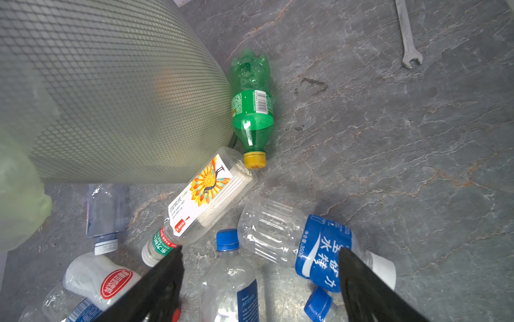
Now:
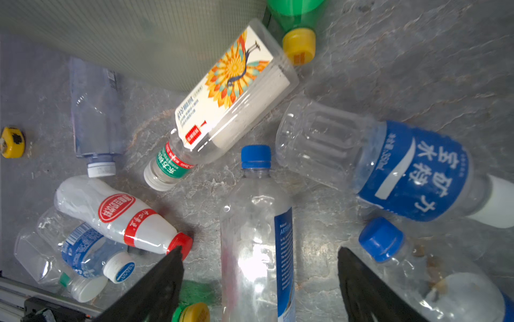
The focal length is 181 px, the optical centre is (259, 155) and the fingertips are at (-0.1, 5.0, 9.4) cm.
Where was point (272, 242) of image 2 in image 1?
[236, 314]
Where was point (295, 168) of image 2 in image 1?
[253, 250]
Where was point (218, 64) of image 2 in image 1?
[198, 176]
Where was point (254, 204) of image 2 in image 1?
[224, 281]
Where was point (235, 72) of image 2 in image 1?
[209, 183]
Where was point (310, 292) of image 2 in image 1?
out of view
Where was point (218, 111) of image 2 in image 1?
[197, 210]
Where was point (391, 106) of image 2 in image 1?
[321, 196]
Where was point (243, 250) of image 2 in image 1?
[215, 321]
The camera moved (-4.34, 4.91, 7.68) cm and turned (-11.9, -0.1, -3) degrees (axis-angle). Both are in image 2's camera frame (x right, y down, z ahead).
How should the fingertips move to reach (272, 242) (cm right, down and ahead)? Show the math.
Match in image 1: (236, 314)
Lens distortion: small
Without the rotation = (236, 314) rotated by (11.9, 0.1, 3) degrees = (233, 256)
Disparity in x = 233 - 272 = -39 px
Pixels from centre = 233 - 259 = -26 px
Depth = (focal length * move right - pixels from centre * move ahead) / disparity = (181 * (-4.34) - (-26) * 7.68) / (-39) = (-785.54 - (-199.68)) / (-39) = -585.86 / (-39) = 15.0 cm
Right of the camera ~ 1.1 cm
Down from the camera ~ 6.8 cm
From the fingertips = (right, down, depth) - fingertips = (1.1, 6.8, 15.0) - (-0.1, 5.0, 9.4) = (1.2, 1.8, 5.6) cm
Between the fingers? no
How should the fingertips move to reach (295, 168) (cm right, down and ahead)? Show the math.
Match in image 1: (253, 250)
Lens distortion: small
Without the rotation = (253, 250) rotated by (11.9, 0.1, 3) degrees = (250, 206)
Disparity in x = 250 - 295 = -45 px
Pixels from centre = 250 - 259 = -9 px
Depth = (focal length * move right - pixels from centre * move ahead) / disparity = (181 * (-4.34) - (-9) * 7.68) / (-45) = (-785.54 - (-69.12)) / (-45) = -716.42 / (-45) = 15.9 cm
Right of the camera = (x - centre x) * depth / focal length = (295 - 259) * 15.9 / 181 = 3.2 cm
Down from the camera = (y - centre y) * depth / focal length = (168 - 155) * 15.9 / 181 = 1.1 cm
From the fingertips = (right, down, depth) - fingertips = (3.2, 1.1, 15.9) - (-0.1, 5.0, 9.4) = (3.3, -3.9, 6.5) cm
Between the fingers? no
